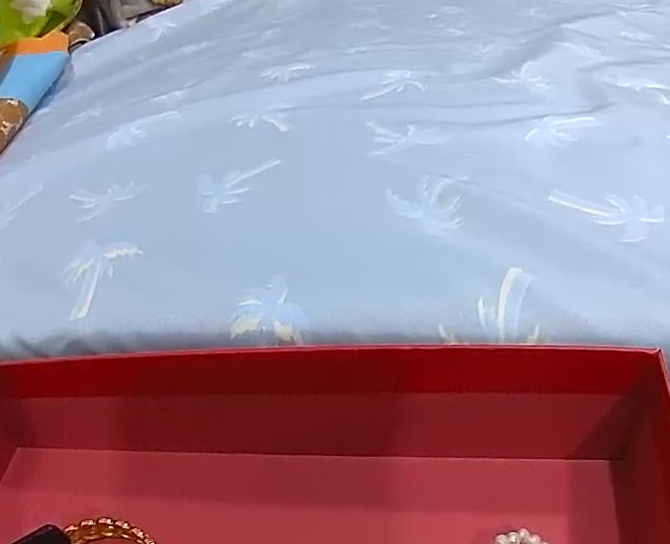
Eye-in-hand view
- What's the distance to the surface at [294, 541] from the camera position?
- approximately 0.174 meters
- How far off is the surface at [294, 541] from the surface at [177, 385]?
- approximately 0.065 meters
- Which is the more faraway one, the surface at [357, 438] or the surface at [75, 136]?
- the surface at [75, 136]
